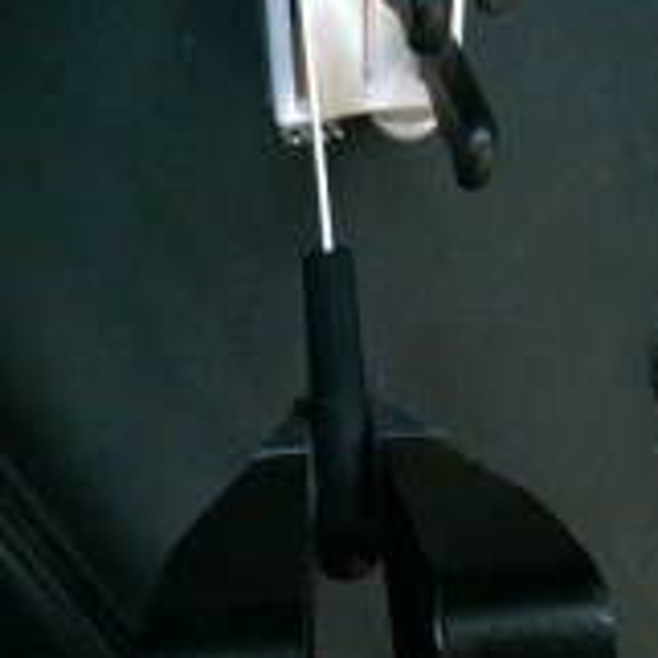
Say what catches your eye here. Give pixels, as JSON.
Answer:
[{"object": "black handle", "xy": [329, 394]}]

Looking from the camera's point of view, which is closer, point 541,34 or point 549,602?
point 549,602

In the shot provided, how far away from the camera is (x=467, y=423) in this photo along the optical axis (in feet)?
1.18

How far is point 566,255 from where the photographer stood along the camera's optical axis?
0.35 metres

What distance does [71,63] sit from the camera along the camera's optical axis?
328 mm

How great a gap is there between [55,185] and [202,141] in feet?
0.26

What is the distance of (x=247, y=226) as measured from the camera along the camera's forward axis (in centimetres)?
34.1

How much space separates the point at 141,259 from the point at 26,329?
67 millimetres

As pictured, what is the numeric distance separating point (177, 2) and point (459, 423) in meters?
0.23

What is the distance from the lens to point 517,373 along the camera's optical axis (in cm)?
35.7

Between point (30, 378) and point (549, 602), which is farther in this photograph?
point (30, 378)

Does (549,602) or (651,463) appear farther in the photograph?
(651,463)

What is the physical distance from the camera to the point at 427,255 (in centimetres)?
34.8

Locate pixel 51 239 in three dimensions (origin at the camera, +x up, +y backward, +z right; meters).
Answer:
(0.036, -0.336, -0.146)

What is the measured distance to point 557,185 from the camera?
34.9 cm

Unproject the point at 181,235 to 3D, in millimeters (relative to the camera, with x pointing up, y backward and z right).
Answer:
(37, -340, -78)

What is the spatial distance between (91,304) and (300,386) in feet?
0.38

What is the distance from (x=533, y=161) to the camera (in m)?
0.35
